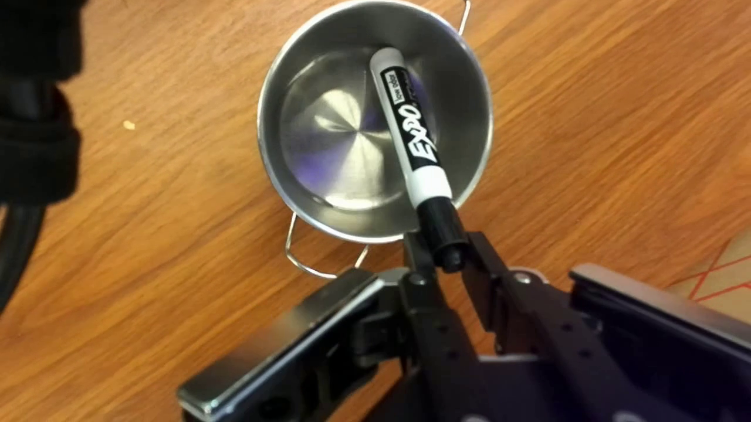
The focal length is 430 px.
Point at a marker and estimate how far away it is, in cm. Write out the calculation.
Position in the image: (429, 188)
Edge pixels: (400, 166), (437, 153)
Apparent span = sqrt((437 - 400)**2 + (166 - 153)**2) = 39 px
Real span ~ 1.6 cm
Distance = focal length * real span / apparent span = 430 * 1.6 / 39 = 17.6 cm
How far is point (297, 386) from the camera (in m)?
0.098
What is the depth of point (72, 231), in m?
0.220
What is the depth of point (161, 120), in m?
0.219
